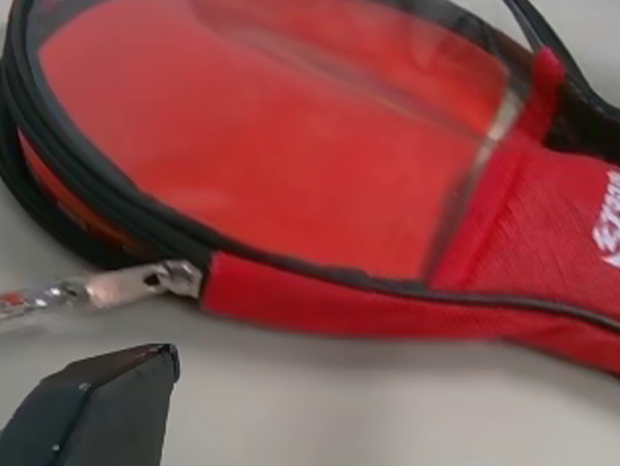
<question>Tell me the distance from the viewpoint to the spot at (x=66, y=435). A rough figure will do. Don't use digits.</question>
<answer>seven centimetres</answer>
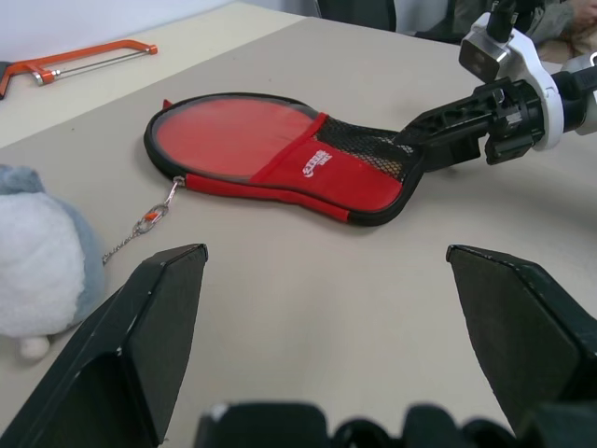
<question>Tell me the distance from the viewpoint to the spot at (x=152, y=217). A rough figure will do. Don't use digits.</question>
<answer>twenty-nine centimetres</answer>
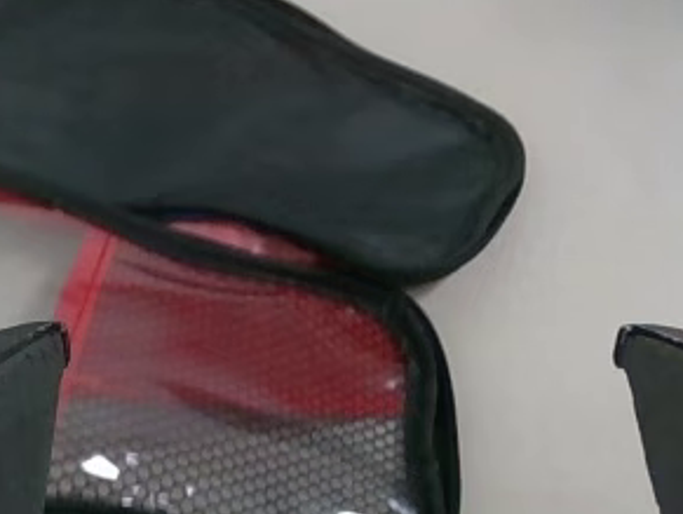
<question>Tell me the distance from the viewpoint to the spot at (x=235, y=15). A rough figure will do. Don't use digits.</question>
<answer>thirty-four centimetres</answer>
